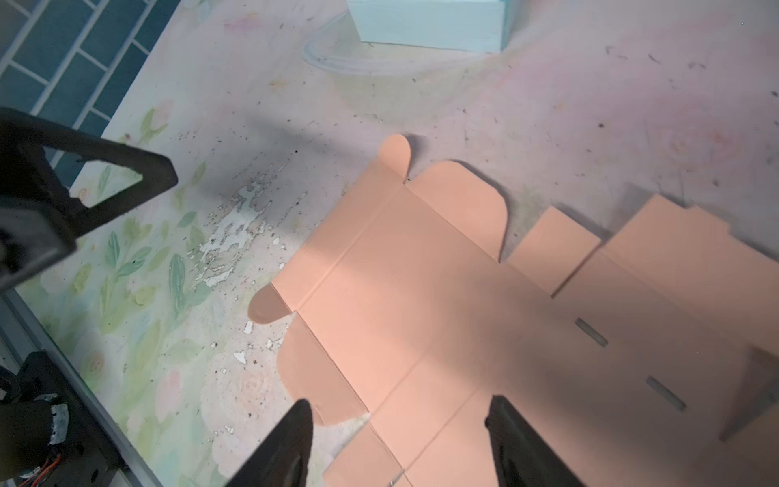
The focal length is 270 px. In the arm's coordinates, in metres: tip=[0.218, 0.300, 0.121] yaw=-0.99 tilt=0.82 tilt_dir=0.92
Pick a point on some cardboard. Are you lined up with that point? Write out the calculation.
Cardboard: at (426, 327)
Spot straight below the gripper: (444, 376)
Offset right in the picture: about -0.012 m
Offset up in the picture: about 0.032 m
Picture right, in the arm's axes = (cos(yaw), sin(yaw)) = (cos(-0.99), sin(-0.99)) = (0.549, -0.836)
Picture up, in the arm's axes = (-sin(yaw), cos(yaw)) = (0.836, 0.549)
Move = offset right * picture right + offset up * picture up = -0.012 * (0.549, -0.836) + 0.032 * (0.836, 0.549) = (0.020, 0.028) m
New position = tip + move = (0.218, 0.300) + (0.020, 0.028) = (0.238, 0.328) m
Distance to move = sqrt(0.020^2 + 0.028^2) = 0.034 m
Lined up (within 0.02 m)? 0.034 >= 0.02, so no
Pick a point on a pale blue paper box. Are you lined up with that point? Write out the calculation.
Pale blue paper box: at (444, 24)
Spot straight below the gripper: (444, 376)
Offset right in the picture: about 0.019 m
Offset up in the picture: about 0.270 m
Picture right, in the arm's axes = (cos(yaw), sin(yaw)) = (cos(-0.99), sin(-0.99)) = (0.549, -0.836)
Picture up, in the arm's axes = (-sin(yaw), cos(yaw)) = (0.836, 0.549)
Move = offset right * picture right + offset up * picture up = 0.019 * (0.549, -0.836) + 0.270 * (0.836, 0.549) = (0.236, 0.132) m
New position = tip + move = (0.218, 0.300) + (0.236, 0.132) = (0.454, 0.432) m
Distance to move = sqrt(0.236^2 + 0.132^2) = 0.270 m
Lined up (within 0.02 m)? 0.270 >= 0.02, so no
